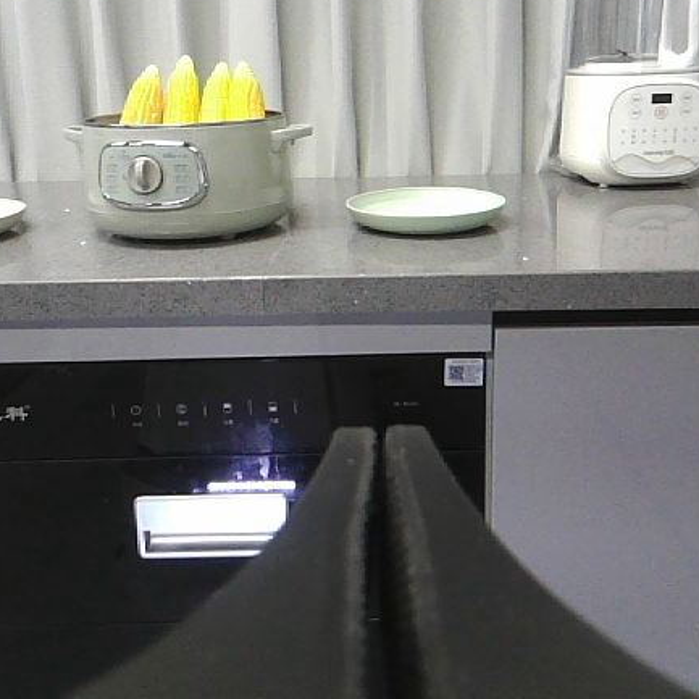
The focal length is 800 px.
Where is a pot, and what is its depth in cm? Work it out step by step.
Location: (191, 181)
Endpoints: (85, 178), (289, 173)
Size in pixels = sqrt((289 - 85)^2 + (178 - 173)^2) = 204 px
Physical size: about 22.9 cm
Depth = focal length * physical size / size in pixels = 800 * 22.9 / 204 = 89.8 cm
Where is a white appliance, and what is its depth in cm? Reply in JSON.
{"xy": [638, 76], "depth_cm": 114.4}
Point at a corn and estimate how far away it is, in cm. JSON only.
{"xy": [144, 105], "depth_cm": 99.9}
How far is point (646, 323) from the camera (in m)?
0.795
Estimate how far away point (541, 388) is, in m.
0.814
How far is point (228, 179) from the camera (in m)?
0.885
